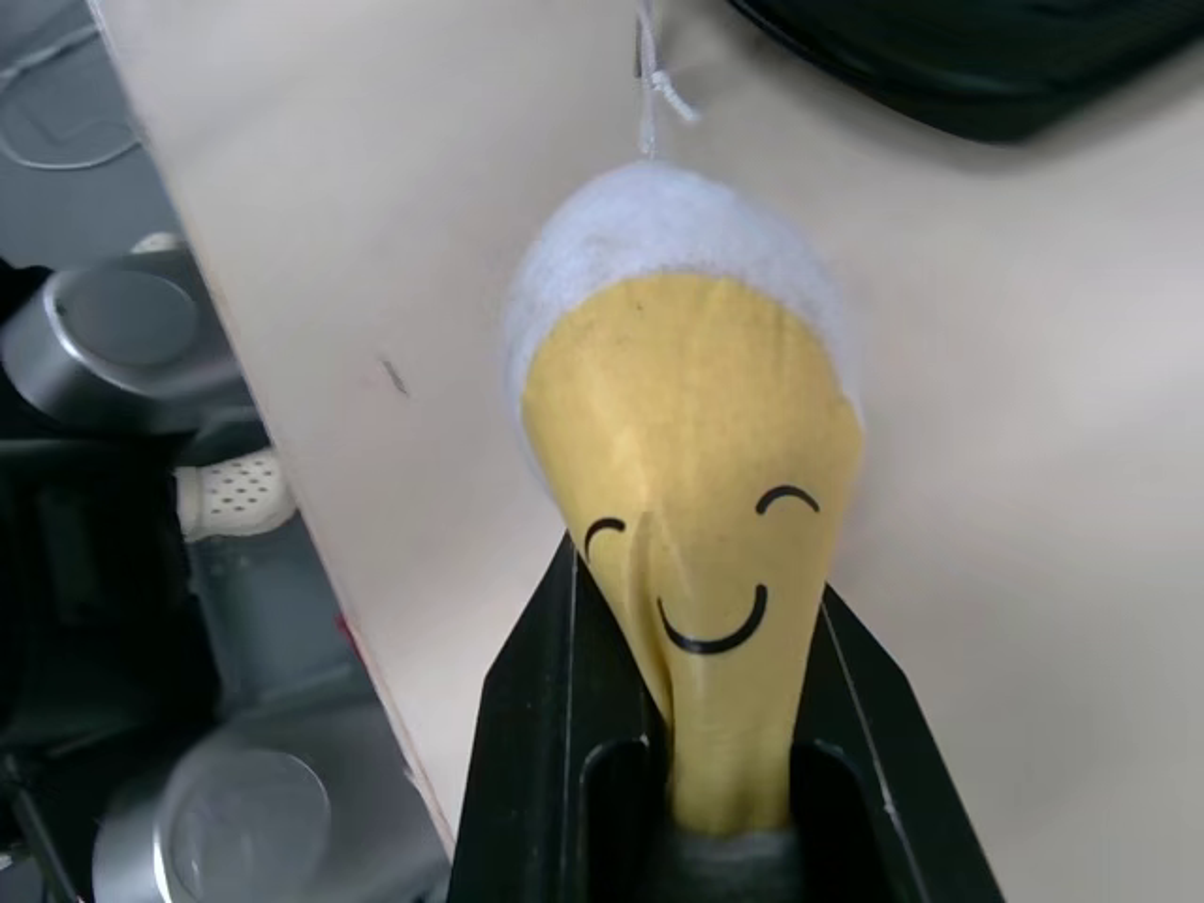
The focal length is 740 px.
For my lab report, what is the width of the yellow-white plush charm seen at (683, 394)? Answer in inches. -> 1.1 in
